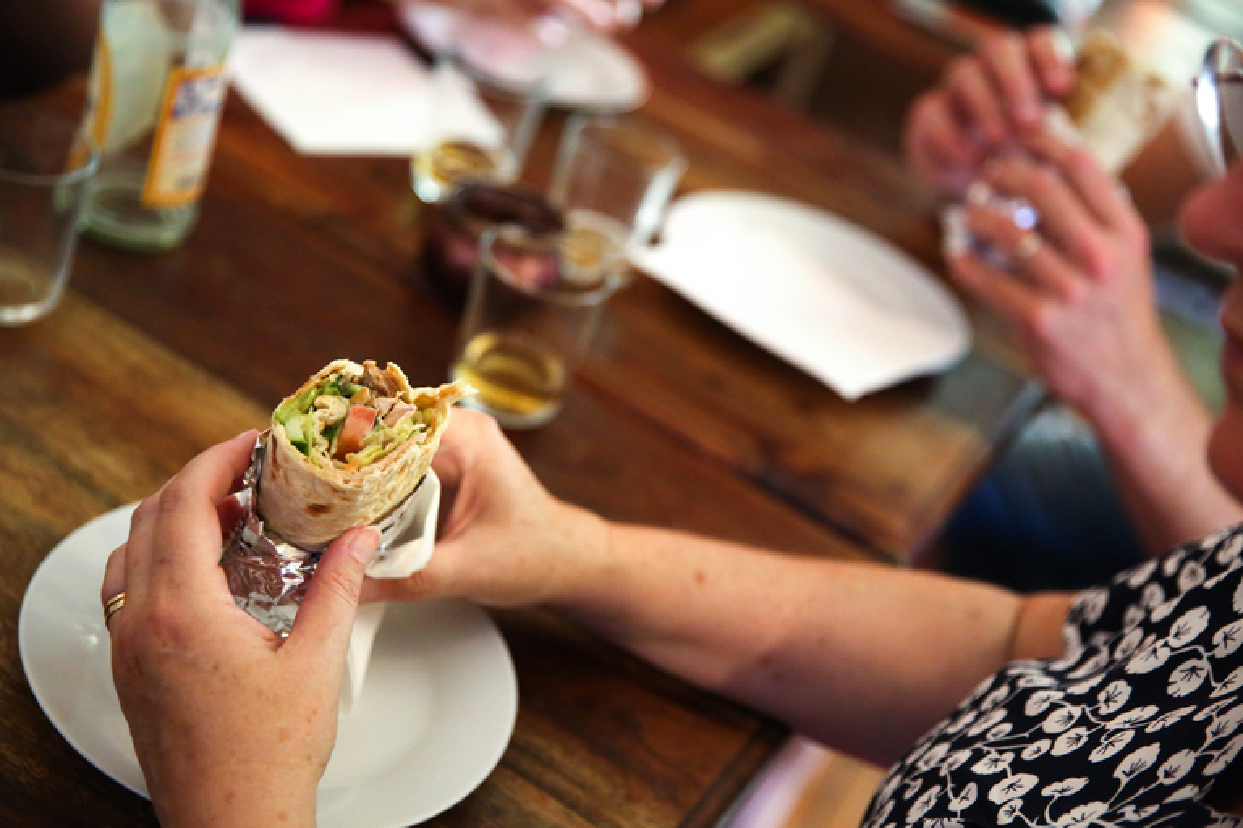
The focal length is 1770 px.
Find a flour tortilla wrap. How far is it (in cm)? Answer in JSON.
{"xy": [356, 476], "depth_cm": 62.0}
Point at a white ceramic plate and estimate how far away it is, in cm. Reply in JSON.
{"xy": [811, 288], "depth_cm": 107.5}
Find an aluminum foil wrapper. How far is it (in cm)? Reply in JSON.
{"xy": [282, 560], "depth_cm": 63.9}
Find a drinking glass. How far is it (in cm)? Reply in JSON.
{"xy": [525, 327], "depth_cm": 87.3}
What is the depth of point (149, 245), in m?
0.86
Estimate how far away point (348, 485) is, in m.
0.62
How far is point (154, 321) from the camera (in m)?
0.82
